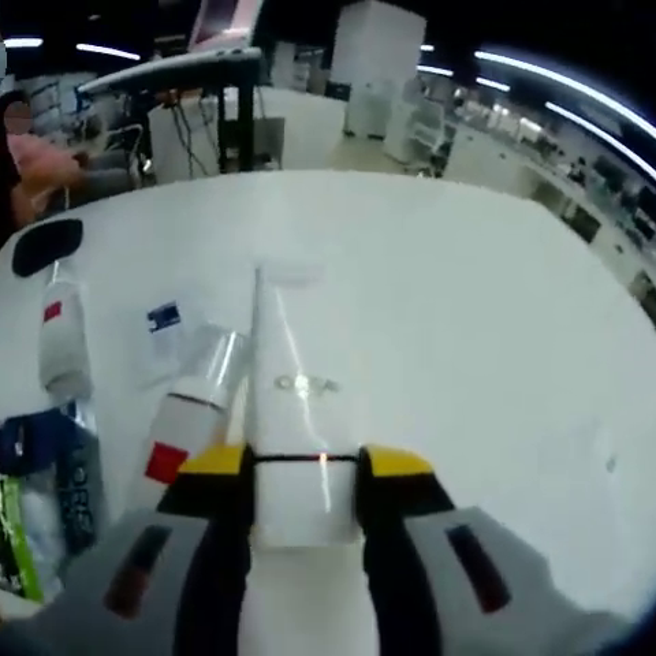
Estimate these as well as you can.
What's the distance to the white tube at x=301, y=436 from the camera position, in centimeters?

The depth is 10.5 centimeters.

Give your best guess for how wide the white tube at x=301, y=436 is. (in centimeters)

About 4.1 centimeters.

